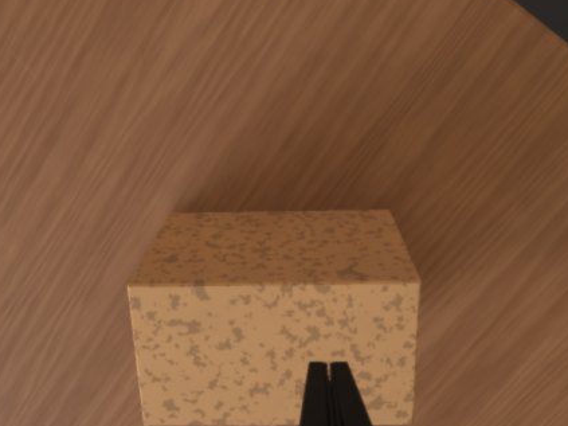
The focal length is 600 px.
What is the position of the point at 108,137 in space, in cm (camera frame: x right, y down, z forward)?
(-7.9, -3.4, 26.8)

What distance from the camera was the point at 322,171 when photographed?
0.271 m

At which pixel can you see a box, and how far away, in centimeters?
[273, 315], 21.1 centimeters

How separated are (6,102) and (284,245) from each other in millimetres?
141

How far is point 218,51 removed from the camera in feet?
0.836

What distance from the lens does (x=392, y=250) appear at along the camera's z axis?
231mm

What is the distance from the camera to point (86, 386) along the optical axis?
0.313 meters

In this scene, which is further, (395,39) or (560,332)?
(560,332)

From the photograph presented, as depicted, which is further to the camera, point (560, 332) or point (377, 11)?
point (560, 332)

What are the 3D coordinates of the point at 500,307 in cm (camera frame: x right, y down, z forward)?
(10.6, 4.6, 29.2)

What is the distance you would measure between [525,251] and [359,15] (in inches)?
5.32

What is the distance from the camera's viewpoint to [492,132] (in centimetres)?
26.4

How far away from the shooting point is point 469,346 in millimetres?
300

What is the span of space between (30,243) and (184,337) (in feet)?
0.382

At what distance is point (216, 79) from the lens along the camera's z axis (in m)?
0.259

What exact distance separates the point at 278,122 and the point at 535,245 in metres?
0.134

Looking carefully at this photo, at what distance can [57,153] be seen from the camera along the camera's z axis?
0.891ft
